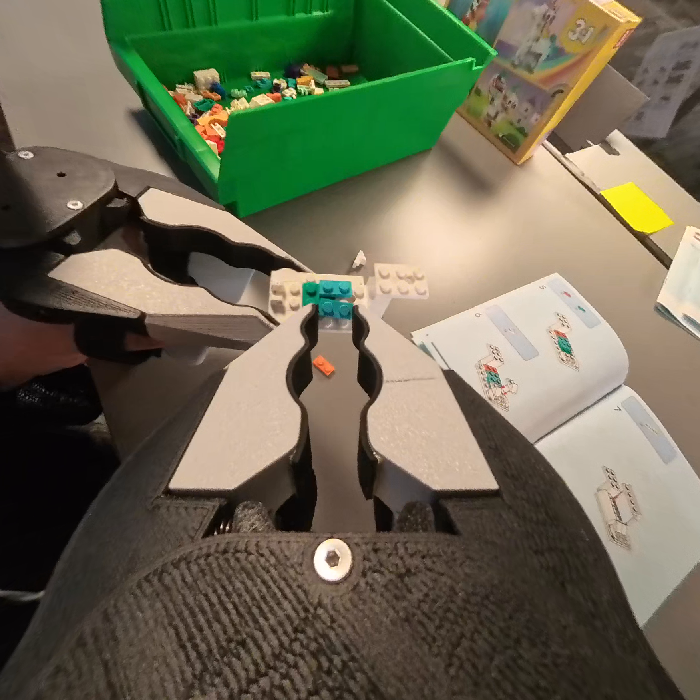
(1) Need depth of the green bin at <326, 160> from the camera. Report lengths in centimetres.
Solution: 28.7 centimetres.
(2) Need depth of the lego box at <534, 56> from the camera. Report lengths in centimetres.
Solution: 34.2 centimetres.
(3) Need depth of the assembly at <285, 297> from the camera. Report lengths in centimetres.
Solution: 15.4 centimetres.
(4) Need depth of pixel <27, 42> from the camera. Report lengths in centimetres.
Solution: 30.8 centimetres.
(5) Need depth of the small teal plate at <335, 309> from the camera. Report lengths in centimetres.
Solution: 15.0 centimetres.
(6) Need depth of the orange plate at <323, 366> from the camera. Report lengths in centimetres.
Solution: 25.1 centimetres.
